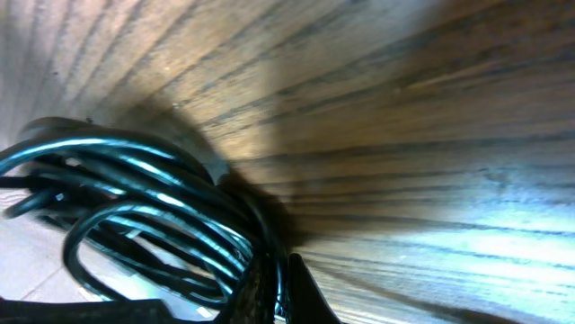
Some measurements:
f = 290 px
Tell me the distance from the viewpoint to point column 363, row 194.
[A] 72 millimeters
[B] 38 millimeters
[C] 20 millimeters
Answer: [A] 72 millimeters
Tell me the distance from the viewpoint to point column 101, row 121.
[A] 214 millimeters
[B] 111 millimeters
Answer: [B] 111 millimeters
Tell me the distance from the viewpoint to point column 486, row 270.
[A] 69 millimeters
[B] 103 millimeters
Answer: [A] 69 millimeters
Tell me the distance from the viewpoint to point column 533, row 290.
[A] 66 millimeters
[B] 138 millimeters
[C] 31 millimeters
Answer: [A] 66 millimeters
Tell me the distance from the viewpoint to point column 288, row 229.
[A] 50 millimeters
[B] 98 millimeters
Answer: [B] 98 millimeters
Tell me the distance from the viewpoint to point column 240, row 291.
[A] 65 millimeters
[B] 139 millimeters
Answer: [A] 65 millimeters
